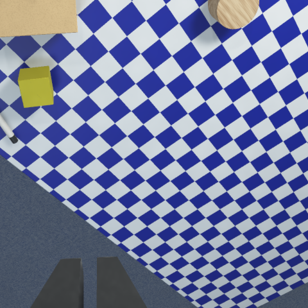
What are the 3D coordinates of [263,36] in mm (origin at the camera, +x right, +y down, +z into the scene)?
(130, -141, 471)

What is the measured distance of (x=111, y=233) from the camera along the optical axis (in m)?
0.617

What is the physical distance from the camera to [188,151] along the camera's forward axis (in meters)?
0.551

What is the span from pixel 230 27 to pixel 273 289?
0.585 meters

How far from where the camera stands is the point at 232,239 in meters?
0.687

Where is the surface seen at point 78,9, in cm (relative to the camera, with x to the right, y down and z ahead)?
(-8.2, -15.7, 40.4)

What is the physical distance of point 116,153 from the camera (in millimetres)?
525

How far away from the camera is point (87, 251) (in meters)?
1.994

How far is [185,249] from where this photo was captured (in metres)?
0.678

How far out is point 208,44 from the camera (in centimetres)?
46.2

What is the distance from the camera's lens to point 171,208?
0.611 meters

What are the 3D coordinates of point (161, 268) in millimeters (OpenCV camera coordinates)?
(12, 209, 696)

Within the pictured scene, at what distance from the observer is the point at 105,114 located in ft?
1.595
